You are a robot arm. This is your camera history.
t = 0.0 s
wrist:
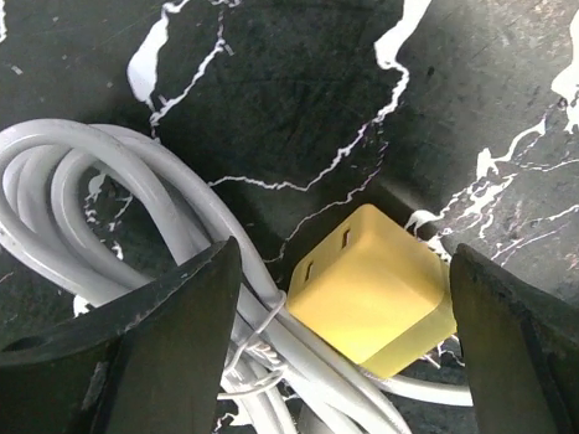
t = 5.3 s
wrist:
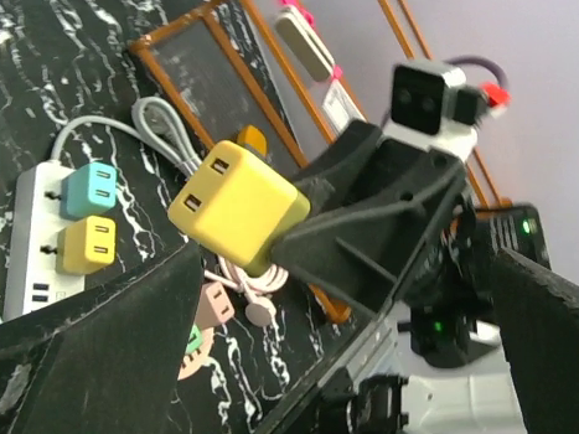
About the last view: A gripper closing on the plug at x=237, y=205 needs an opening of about 4.3 centimetres.
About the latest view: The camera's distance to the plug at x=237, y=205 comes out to 18.8 centimetres.
